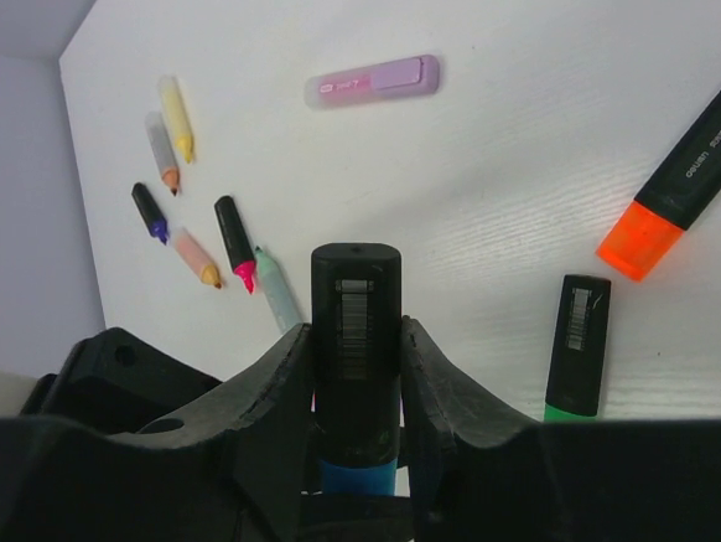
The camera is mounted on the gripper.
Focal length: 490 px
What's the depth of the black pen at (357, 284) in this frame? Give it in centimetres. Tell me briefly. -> Looking through the camera, the black pen at (357, 284) is about 12.9 centimetres away.
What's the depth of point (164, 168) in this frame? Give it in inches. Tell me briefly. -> The z-distance from the camera to point (164, 168) is 21.4 inches.
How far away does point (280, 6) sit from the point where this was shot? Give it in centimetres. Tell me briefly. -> Relative to the camera, point (280, 6) sits at a depth of 40.4 centimetres.
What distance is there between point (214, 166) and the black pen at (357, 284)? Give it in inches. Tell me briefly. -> From point (214, 166) to the black pen at (357, 284) it is 16.0 inches.
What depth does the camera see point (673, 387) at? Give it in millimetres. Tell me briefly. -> Seen from the camera, point (673, 387) lies at a depth of 234 millimetres.
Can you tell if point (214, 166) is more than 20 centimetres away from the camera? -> Yep
